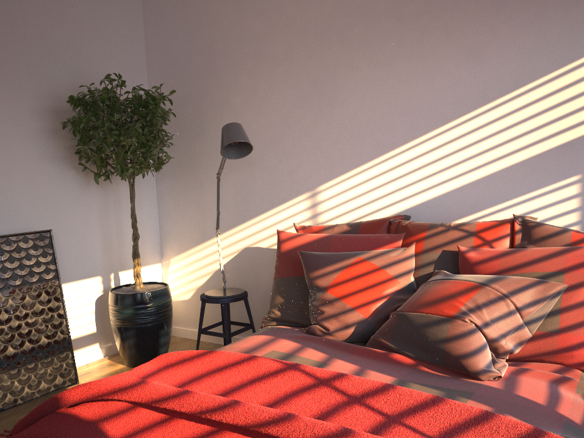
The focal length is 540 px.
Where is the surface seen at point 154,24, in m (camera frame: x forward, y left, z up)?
(4.28, 1.07, 1.51)

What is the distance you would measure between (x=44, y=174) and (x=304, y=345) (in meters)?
2.30

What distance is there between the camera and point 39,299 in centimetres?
336

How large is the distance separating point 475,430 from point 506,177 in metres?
1.82

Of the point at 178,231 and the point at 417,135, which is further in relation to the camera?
the point at 178,231

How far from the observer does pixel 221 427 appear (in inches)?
62.3

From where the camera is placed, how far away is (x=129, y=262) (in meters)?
4.21

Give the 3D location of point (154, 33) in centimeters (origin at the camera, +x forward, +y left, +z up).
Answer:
(428, 108, 144)

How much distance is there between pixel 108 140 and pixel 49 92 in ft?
2.22

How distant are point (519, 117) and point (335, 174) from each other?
3.74ft

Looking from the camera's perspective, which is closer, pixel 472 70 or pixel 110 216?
pixel 472 70

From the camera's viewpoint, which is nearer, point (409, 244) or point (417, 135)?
point (409, 244)

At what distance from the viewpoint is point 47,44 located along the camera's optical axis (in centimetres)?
365

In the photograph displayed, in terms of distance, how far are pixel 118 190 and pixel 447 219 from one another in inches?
96.2

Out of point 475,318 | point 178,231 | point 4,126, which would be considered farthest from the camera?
point 178,231

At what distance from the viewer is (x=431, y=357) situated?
2.08 m

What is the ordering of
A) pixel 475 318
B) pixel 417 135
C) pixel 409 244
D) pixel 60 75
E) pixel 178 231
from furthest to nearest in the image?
pixel 178 231
pixel 60 75
pixel 417 135
pixel 409 244
pixel 475 318

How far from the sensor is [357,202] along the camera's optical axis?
3447 millimetres

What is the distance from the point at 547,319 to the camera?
2155 millimetres

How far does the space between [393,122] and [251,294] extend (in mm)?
1622

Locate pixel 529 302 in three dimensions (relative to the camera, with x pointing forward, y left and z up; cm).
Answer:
(215, -95, -33)

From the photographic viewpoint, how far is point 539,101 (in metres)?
2.82

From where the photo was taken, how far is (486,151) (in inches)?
118
